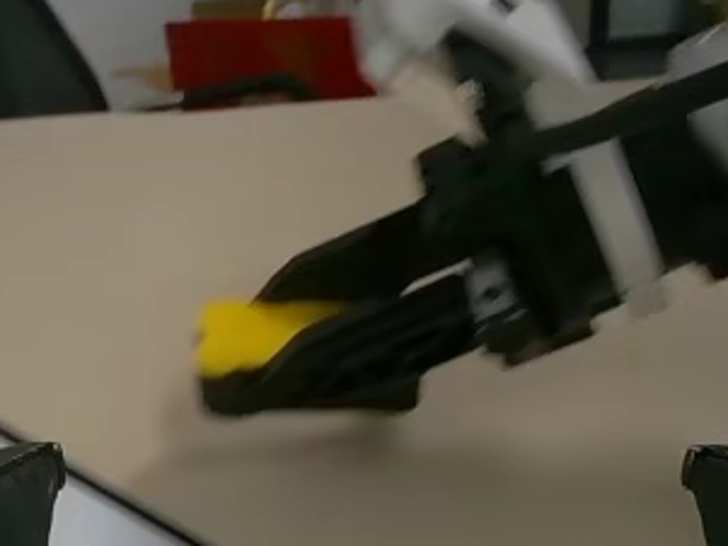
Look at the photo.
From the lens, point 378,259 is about 28.7 cm away.
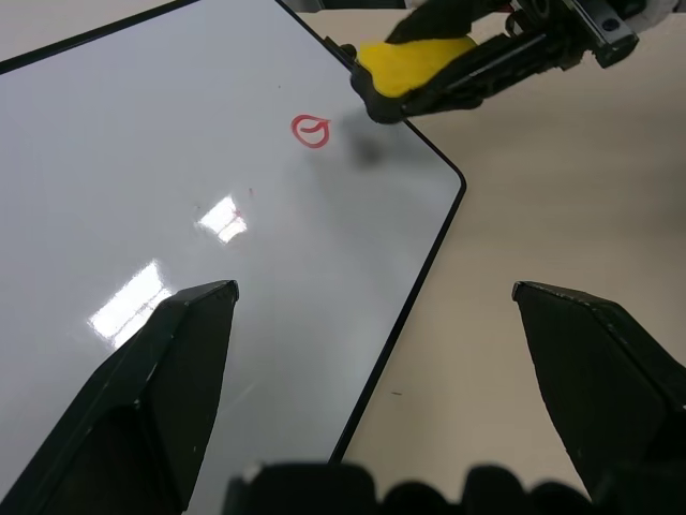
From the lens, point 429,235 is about 24.8 cm away.
